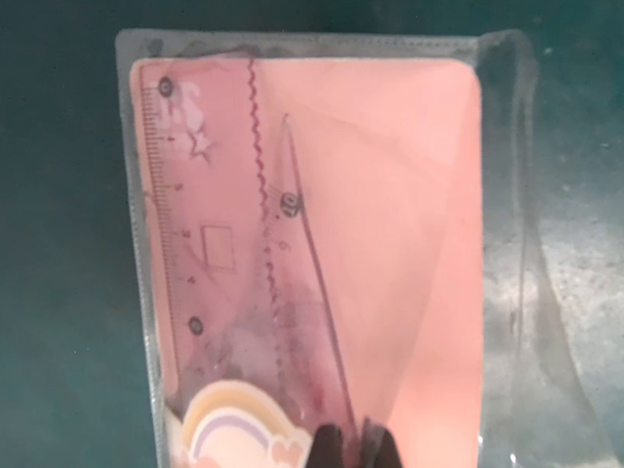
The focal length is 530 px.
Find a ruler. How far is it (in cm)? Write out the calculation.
Pixel: (245, 311)
Opposite edges: (217, 56), (258, 388)
Span in the image = sqrt((258 - 217)^2 + (388 - 56)^2) = 335 px
Physical span: about 6.4 cm
Distance from the camera = focal length * physical span / span in the image = 530 * 6.4 / 335 = 10.1 cm
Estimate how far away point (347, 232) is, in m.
0.105
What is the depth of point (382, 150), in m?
0.104
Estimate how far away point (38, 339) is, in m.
0.129
